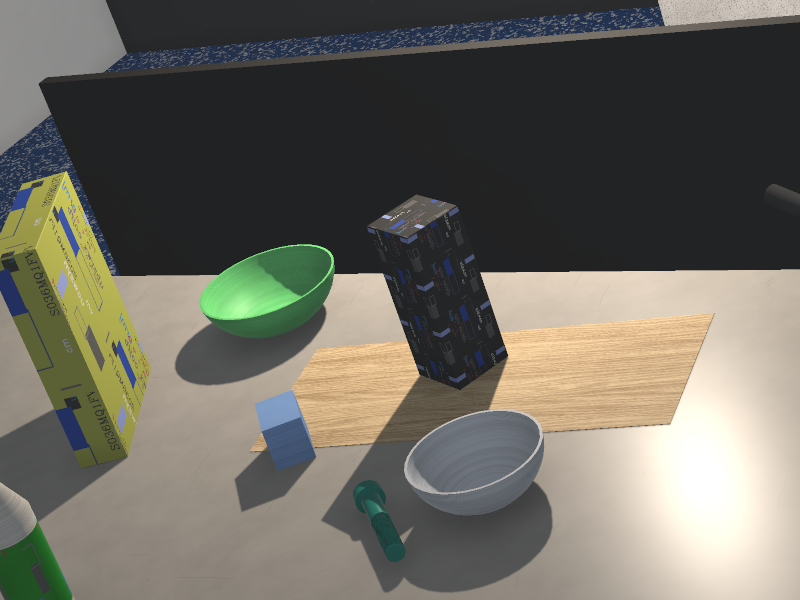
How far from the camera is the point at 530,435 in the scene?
204.6 centimetres

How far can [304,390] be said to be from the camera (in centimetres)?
233.9

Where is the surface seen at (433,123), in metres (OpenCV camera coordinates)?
(0.043, -0.228, 2.695)

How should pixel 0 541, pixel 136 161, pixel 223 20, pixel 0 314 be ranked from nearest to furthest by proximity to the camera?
pixel 0 541, pixel 0 314, pixel 136 161, pixel 223 20

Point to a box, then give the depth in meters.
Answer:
[438,291], 2.186 meters

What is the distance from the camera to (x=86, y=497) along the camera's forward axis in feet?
7.493

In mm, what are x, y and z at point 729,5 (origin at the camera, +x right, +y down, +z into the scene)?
(536, -479, 3401)

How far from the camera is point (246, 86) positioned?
2819 mm

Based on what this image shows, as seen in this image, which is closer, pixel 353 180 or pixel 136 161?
pixel 353 180

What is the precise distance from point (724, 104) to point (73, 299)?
0.794 m

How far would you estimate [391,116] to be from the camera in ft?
8.934

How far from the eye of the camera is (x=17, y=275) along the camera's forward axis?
87.76 inches

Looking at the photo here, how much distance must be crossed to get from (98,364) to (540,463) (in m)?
0.574

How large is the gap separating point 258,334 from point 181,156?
0.583 meters

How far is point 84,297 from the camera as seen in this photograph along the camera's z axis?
2331 millimetres

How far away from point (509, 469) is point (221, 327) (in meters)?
0.527

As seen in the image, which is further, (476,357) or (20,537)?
(476,357)

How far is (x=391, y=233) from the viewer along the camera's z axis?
2168mm
